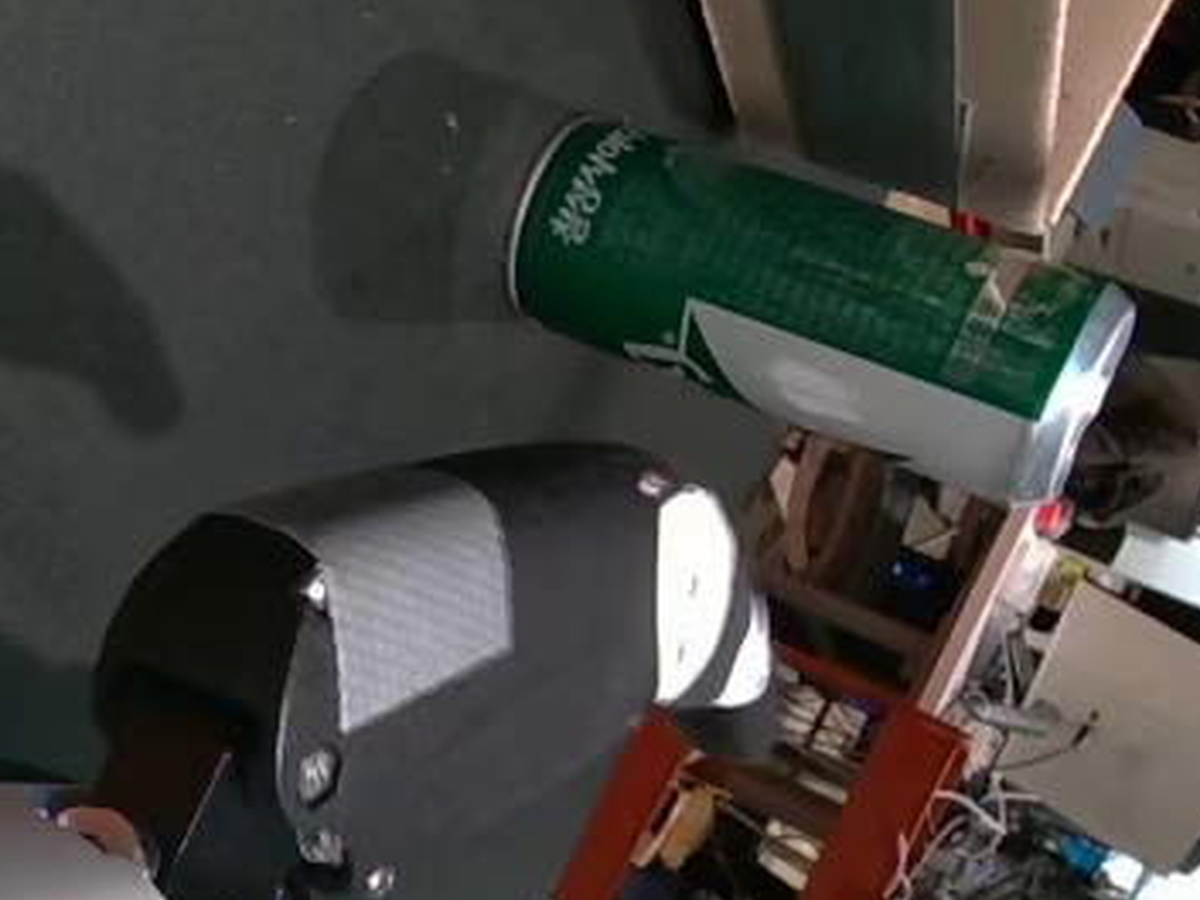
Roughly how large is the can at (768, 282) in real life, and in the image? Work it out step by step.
Physical size: about 12.9 cm
Endpoints: (528, 190), (1094, 408)
Size in the image = sqrt((1094 - 528)^2 + (408 - 190)^2) = 607 px
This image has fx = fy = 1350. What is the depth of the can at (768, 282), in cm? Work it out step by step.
Distance from the camera = focal length * physical size / size in the image = 1350 * 12.9 / 607 = 28.7 cm
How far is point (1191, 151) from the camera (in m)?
3.62
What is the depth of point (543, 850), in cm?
50.3
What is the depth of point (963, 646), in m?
1.78
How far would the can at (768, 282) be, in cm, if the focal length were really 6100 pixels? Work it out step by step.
Distance from the camera = focal length * physical size / size in the image = 6100 * 12.9 / 607 = 129.6 cm
